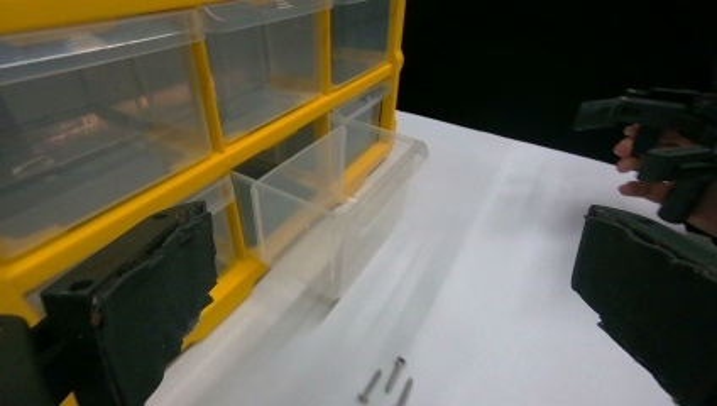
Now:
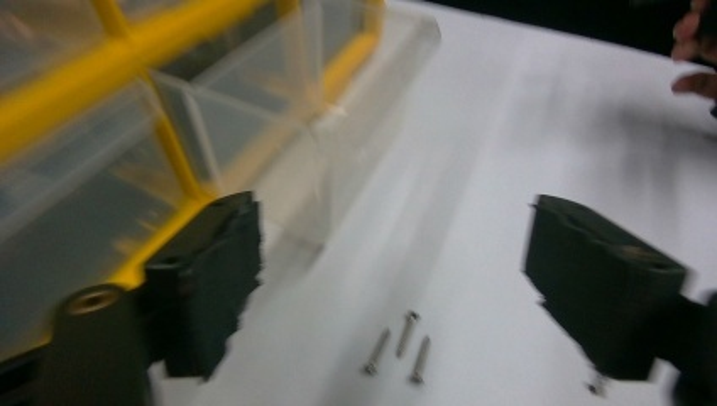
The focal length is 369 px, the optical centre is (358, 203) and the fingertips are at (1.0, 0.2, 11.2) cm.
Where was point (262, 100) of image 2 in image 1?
[298, 191]
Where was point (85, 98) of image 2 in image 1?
[194, 187]
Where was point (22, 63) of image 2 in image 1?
[165, 166]
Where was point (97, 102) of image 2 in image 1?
[199, 190]
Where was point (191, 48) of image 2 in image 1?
[258, 157]
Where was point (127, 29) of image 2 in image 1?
[224, 146]
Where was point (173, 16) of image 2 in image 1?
[250, 137]
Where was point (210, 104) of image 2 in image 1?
[265, 191]
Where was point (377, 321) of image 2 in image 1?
[372, 363]
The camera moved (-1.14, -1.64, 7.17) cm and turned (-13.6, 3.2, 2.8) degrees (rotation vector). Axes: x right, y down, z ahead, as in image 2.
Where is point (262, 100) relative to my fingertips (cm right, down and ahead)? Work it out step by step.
Same point in image 1: (298, 191)
Lens distortion: small
With the camera's turn undone = (298, 191) rotated by (13.6, -3.2, -2.8) degrees = (271, 104)
Parallax in x = 271 − 262 = 9 px, too small to triangulate
Estimated depth ≈ 21.1 cm
Right of the camera = (x − centre x) × depth ÷ focal length = (262 − 358) × 21.1 ÷ 369 = -5.5 cm
Down from the camera = (y − centre y) × depth ÷ focal length = (100 − 203) × 21.1 ÷ 369 = -5.9 cm
Offset = (right, down, depth) − fingertips = (-5.5, -5.9, 21.1) − (1.0, 0.2, 11.2) = (-6.5, -6.1, 9.9) cm
Would closing now pinch that exact spot? no
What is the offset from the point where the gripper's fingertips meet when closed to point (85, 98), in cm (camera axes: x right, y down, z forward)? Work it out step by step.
Same point in image 1: (194, 187)
Lens distortion: small
With the camera's turn undone = (194, 187) rotated by (13.6, -3.2, -2.8) degrees = (159, 104)
Parallax in x = 159 − 85 = 74 px
Pixels from centre = 159 − 358 = -199 px
Depth = (focal length × move right − pixels from centre × move ahead) ÷ parallax = (369 × (-1.14) − (-199) × 7.17) ÷ 74 = (-420.66 − (-1426.83)) ÷ 74 = 1006.17 ÷ 74 = 13.6 cm
Right of the camera = (x − centre x) × depth ÷ focal length = (85 − 358) × 13.6 ÷ 369 = -10.1 cm
Down from the camera = (y − centre y) × depth ÷ focal length = (98 − 203) × 13.6 ÷ 369 = -3.9 cm
Offset = (right, down, depth) − fingertips = (-10.1, -3.9, 13.6) − (1.0, 0.2, 11.2) = (-11.1, -4.1, 2.4) cm
Would closing now pinch that exact spot? no
